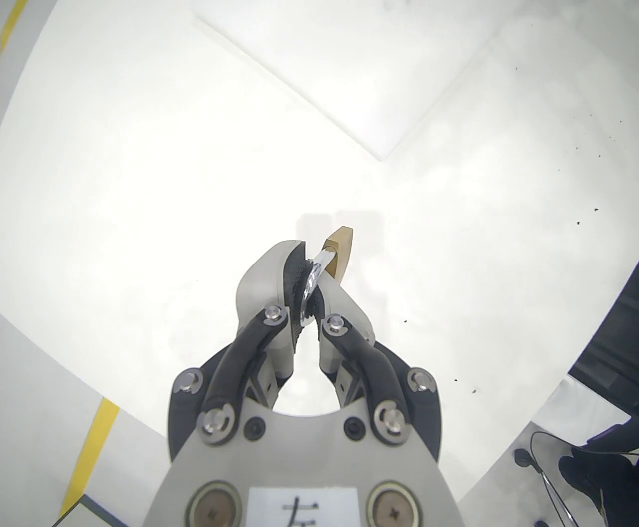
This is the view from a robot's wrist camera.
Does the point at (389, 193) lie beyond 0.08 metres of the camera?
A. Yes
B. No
A. Yes
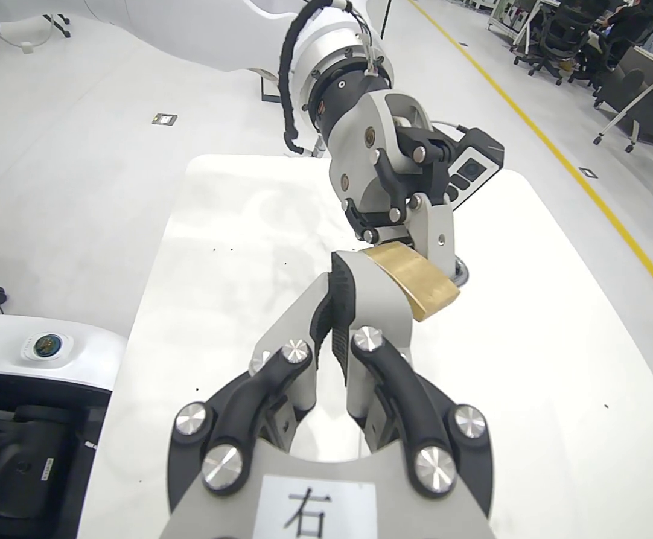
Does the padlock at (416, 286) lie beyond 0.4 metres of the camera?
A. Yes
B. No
B. No
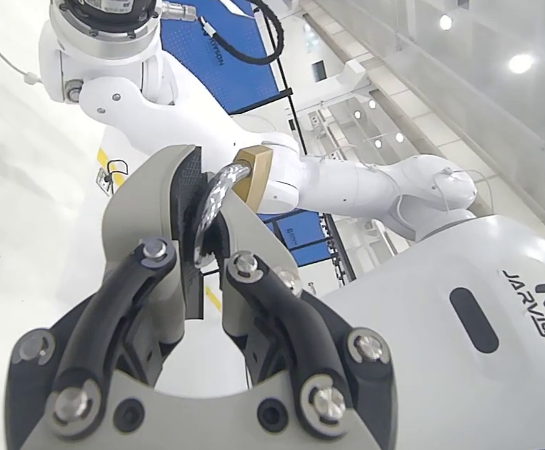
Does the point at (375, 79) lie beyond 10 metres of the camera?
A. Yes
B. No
B. No
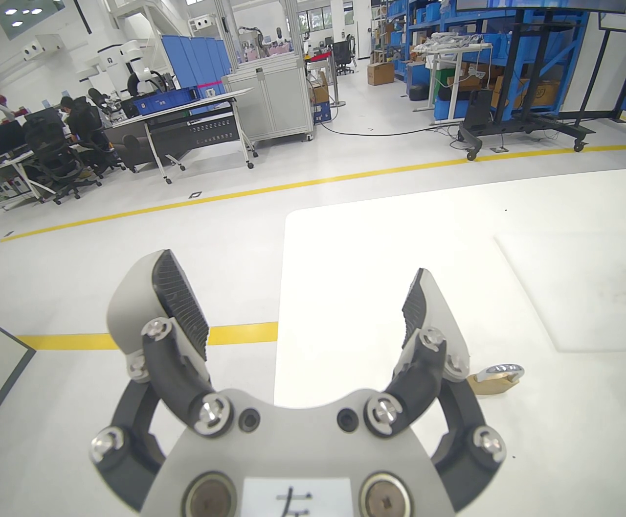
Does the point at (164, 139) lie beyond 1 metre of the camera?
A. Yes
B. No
A. Yes
